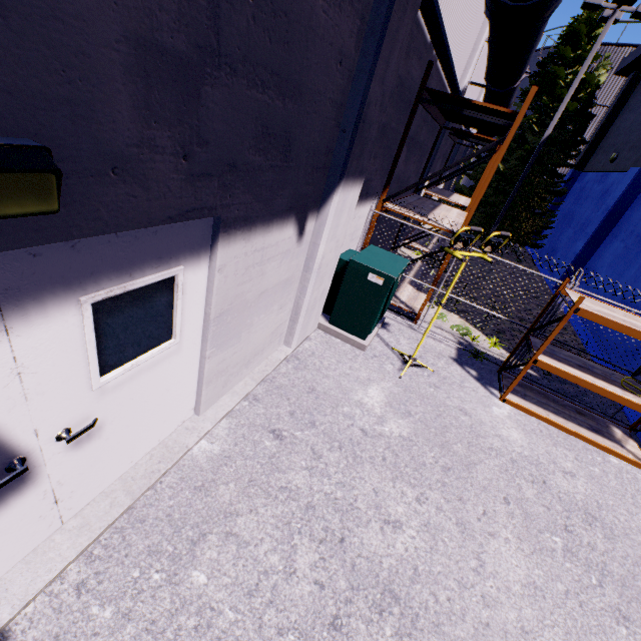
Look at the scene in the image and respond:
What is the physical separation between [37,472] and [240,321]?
7.00 ft

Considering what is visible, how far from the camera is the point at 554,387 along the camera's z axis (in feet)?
23.0

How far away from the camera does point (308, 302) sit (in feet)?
16.9

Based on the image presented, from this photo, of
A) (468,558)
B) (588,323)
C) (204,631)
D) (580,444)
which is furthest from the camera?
(588,323)

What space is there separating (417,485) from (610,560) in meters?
2.44

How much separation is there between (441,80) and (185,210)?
7974 mm

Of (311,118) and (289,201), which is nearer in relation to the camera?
(311,118)

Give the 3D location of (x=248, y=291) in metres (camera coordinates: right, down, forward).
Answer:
(-0.81, -0.32, 3.64)

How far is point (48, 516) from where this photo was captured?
2506mm

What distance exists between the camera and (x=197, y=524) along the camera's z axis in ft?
9.89

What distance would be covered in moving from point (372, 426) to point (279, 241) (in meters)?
2.87

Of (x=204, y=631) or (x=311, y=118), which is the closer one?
(x=204, y=631)

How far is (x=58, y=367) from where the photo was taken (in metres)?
2.02

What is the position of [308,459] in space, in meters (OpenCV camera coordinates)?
(-0.14, 1.69, 3.91)

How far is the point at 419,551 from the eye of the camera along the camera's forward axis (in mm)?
3354

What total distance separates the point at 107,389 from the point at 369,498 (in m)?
2.94

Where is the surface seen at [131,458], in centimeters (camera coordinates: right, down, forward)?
(-186, 136, 316)

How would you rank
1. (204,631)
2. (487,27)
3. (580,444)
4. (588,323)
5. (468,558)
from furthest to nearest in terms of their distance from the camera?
(588,323)
(487,27)
(580,444)
(468,558)
(204,631)

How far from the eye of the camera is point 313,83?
2.99 metres

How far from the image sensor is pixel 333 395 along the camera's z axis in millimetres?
4941

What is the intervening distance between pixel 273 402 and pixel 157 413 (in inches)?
64.2

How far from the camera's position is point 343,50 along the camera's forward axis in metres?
3.18
